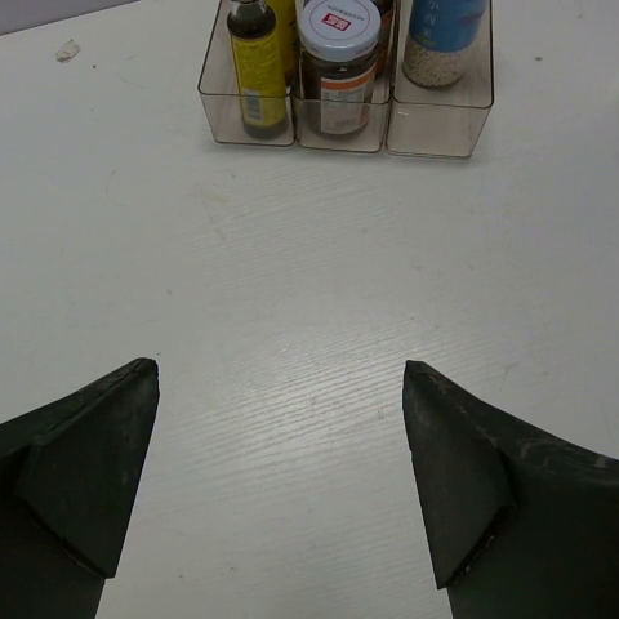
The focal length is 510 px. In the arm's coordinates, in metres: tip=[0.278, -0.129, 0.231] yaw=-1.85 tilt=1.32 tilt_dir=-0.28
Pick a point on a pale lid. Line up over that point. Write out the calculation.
Pale lid: at (338, 29)
Spot straight below the gripper: (299, 472)
Gap right in the picture ≈ 0.032 m
Gap up in the picture ≈ 0.302 m
Picture right, in the arm's axes = (cos(yaw), sin(yaw)) = (cos(-1.85), sin(-1.85)) = (-0.276, -0.961)
Picture up, in the arm's axes = (-sin(yaw), cos(yaw)) = (0.961, -0.276)
Move = gap right × picture right + gap up × picture up = 0.032 × (-0.276, -0.961) + 0.302 × (0.961, -0.276) = (0.281, -0.114) m
Target = tip + move = (0.278, -0.129) + (0.281, -0.114) = (0.559, -0.243) m
Length of the move = √(0.281² + (-0.114)²) = 0.303 m
Lined up to begin with (within 0.02 m)? 0.303 ≥ 0.02, so no
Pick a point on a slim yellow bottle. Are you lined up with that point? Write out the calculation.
Slim yellow bottle: at (252, 22)
Spot straight below the gripper: (299, 472)
Gap right in the picture ≈ -0.031 m
Gap up in the picture ≈ 0.297 m
Picture right, in the arm's axes = (cos(yaw), sin(yaw)) = (cos(-1.85), sin(-1.85)) = (-0.276, -0.961)
Picture up, in the arm's axes = (-sin(yaw), cos(yaw)) = (0.961, -0.276)
Move = gap right × picture right + gap up × picture up = -0.031 × (-0.276, -0.961) + 0.297 × (0.961, -0.276) = (0.294, -0.052) m
Target = tip + move = (0.278, -0.129) + (0.294, -0.052) = (0.572, -0.181) m
Length of the move = √(0.294² + (-0.052)²) = 0.299 m
Lined up (within 0.02 m)? 0.299 ≥ 0.02, so no
